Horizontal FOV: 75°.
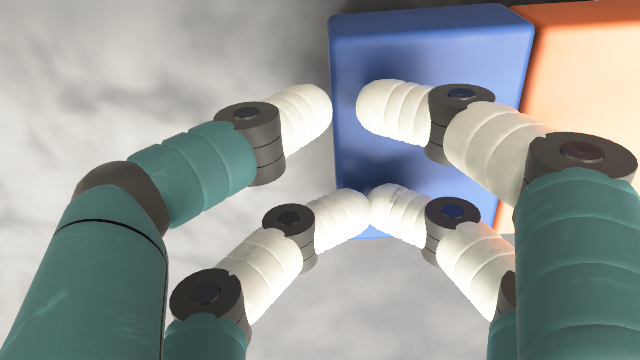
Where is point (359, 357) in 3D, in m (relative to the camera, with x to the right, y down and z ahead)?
(0.025, 0.110, 0.261)

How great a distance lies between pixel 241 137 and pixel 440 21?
7.3 centimetres

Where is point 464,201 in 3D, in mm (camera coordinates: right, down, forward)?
(44, 7, 128)

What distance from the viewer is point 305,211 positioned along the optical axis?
12.9cm

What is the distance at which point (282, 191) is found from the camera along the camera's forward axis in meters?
0.19

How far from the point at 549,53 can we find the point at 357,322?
0.569 feet

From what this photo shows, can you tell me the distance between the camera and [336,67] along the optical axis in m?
0.12

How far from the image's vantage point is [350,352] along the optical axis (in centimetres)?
25.8

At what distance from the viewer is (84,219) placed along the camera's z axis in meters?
0.07

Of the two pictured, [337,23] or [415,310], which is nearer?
[337,23]

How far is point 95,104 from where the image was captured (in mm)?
163

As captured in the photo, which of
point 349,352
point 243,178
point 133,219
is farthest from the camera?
point 349,352

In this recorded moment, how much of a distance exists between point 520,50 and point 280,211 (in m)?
0.09

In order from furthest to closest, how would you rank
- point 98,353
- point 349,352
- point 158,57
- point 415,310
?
point 349,352 > point 415,310 > point 158,57 > point 98,353

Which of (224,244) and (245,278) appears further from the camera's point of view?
(224,244)

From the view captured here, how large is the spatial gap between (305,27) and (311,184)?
6.7cm

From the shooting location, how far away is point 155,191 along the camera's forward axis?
82mm

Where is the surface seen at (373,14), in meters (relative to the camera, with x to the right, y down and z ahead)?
(0.018, -0.055, 0.139)

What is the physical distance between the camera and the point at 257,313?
4.28 inches

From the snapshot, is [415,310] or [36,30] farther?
[415,310]

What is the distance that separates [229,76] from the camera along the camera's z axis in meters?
0.16

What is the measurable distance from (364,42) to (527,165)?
0.06 metres

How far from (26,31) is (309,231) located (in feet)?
0.40
